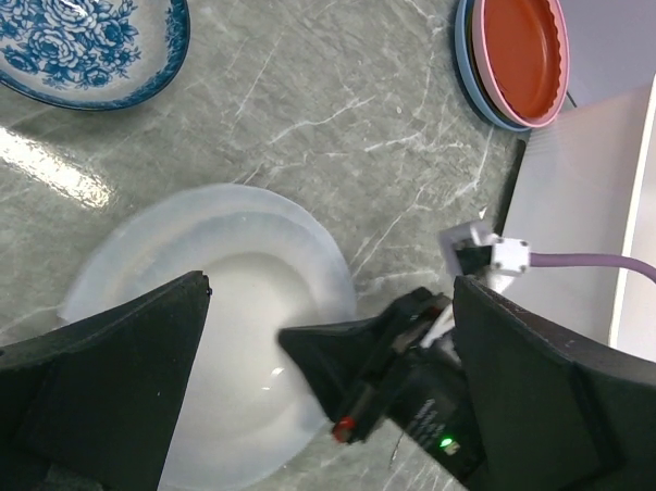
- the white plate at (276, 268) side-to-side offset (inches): left: 2
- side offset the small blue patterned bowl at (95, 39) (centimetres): left: 16
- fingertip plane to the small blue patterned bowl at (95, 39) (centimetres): 18
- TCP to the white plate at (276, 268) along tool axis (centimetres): 10
